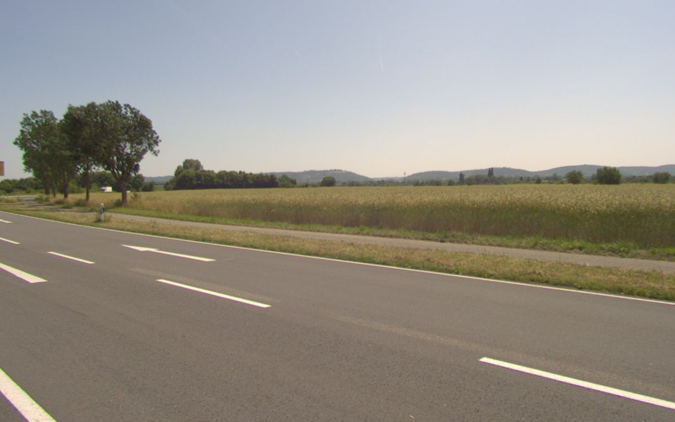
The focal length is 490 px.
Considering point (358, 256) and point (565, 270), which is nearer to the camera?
point (565, 270)

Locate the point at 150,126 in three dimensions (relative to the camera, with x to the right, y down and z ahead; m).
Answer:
(-17.08, -7.48, 44.09)

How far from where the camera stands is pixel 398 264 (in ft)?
34.7

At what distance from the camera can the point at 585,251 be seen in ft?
42.4

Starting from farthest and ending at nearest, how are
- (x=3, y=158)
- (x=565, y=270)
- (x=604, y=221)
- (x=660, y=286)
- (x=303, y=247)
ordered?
1. (x=3, y=158)
2. (x=604, y=221)
3. (x=303, y=247)
4. (x=565, y=270)
5. (x=660, y=286)

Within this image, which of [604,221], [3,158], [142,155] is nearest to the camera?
[604,221]

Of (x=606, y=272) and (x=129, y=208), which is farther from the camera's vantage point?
(x=129, y=208)

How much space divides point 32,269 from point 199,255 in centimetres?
364

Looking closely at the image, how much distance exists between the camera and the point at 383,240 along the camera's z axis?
1685cm

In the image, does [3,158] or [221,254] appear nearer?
[221,254]

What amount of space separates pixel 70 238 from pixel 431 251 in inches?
494

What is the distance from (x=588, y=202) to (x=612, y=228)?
1.19m

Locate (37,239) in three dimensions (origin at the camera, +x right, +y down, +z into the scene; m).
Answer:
(-10.26, 0.95, 16.69)

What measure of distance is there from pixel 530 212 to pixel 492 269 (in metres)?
7.53

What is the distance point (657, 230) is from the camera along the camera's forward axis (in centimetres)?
1337

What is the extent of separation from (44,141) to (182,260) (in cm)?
6161

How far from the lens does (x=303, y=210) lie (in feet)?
77.2

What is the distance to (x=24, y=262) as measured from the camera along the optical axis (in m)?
10.8

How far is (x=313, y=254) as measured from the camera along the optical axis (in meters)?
12.2

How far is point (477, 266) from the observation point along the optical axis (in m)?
9.86

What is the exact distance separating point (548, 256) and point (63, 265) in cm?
1128

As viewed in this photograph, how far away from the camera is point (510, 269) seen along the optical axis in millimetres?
9340

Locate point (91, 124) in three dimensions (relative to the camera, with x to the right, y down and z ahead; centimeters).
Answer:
(-2046, -700, 4014)
